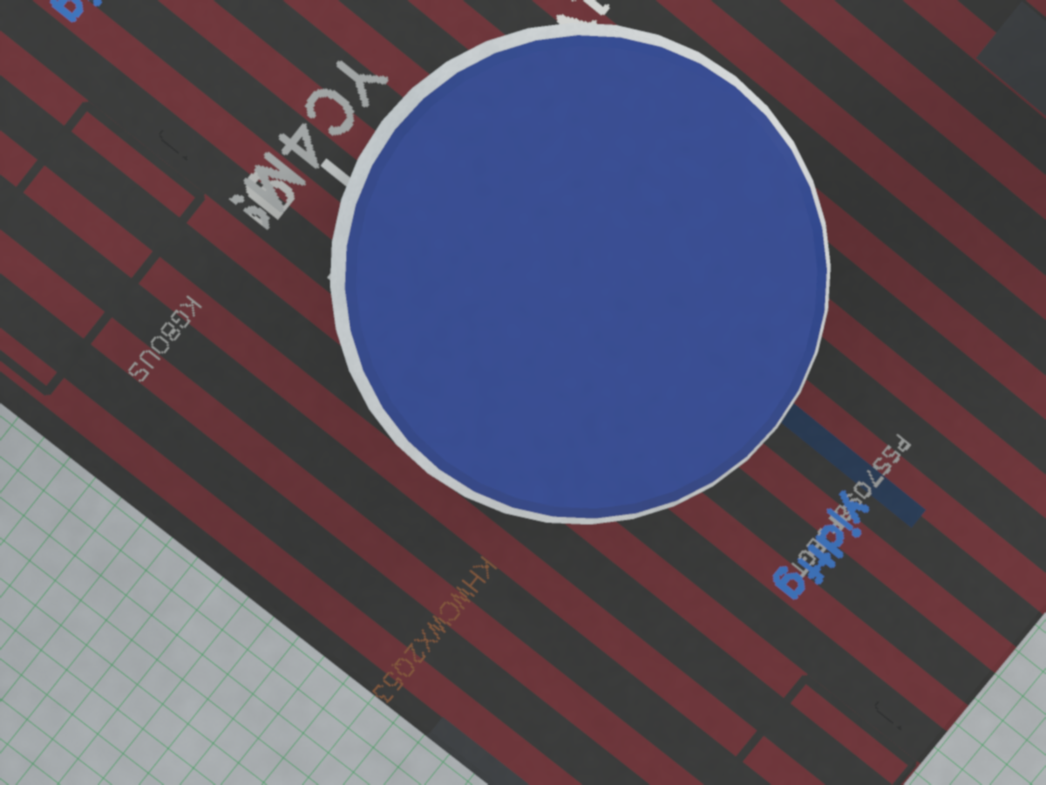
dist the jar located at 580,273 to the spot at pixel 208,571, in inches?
Close to 32.5 in.

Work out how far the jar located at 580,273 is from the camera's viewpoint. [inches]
14.4 in or so.

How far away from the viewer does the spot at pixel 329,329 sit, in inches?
About 19.8 in.

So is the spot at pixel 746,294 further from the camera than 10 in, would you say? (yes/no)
yes

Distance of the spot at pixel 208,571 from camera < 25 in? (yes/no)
no

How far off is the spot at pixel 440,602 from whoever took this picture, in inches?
I'd say 20.0 in.

